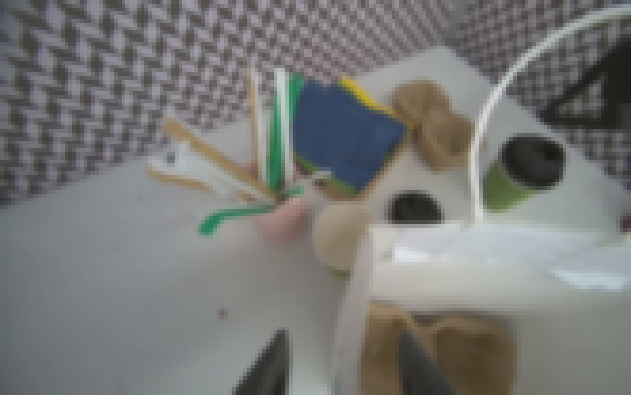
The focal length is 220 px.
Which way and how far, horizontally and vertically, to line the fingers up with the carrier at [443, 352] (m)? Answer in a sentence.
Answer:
Along its own axes, the gripper should go toward the carrier at [443, 352] by 0.143 m right and 0.197 m down.
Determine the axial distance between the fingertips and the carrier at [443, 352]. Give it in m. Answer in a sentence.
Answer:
Along where the gripper points, the separation between its tips and the carrier at [443, 352] is 0.120 m.
